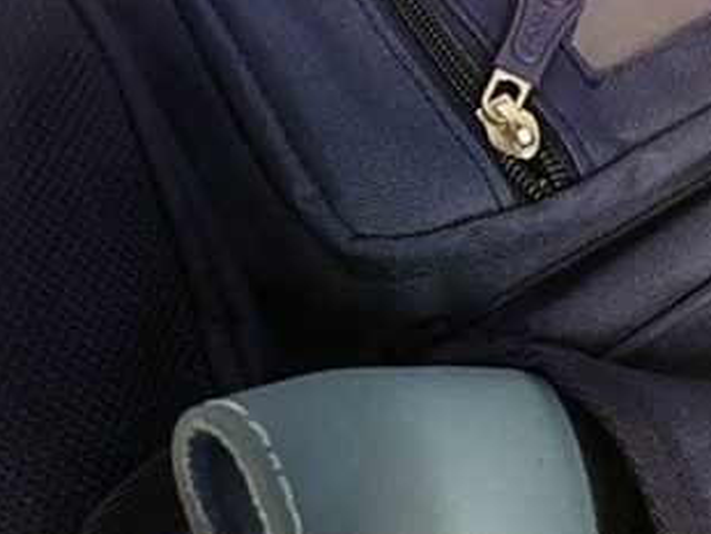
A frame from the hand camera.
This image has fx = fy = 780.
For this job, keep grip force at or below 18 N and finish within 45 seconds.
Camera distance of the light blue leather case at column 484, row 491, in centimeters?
10 centimetres
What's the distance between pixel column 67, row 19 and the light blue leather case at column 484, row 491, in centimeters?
12 centimetres
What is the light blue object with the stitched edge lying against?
A dark navy fabric bag
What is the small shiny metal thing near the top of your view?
It is a zipper slider with a purple pull tab attached.
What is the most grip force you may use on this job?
You may use at most 18 N of grip force.
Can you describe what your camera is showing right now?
It is a close-up of a dark navy fabric bag with a zipped pocket and a mesh section, with a smooth light blue item with pale stitching in front of it.
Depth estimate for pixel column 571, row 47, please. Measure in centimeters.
14 centimetres
